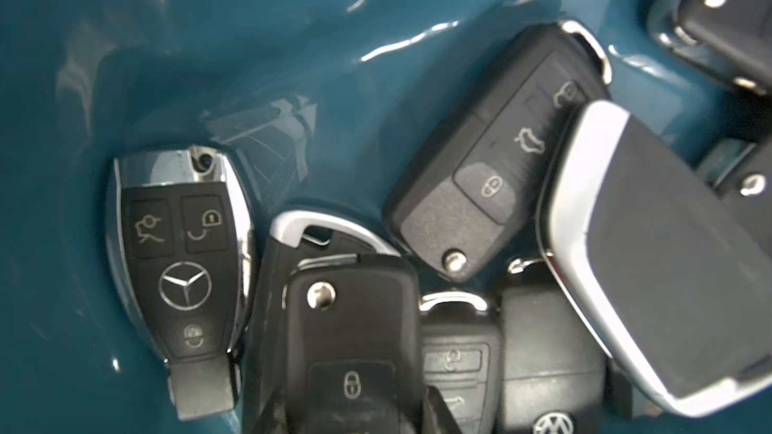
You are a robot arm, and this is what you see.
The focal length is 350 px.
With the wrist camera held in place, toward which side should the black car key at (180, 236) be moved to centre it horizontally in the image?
right

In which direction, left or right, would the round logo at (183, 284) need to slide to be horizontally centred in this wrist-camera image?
right

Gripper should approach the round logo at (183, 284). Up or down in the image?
up

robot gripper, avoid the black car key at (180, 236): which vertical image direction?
down

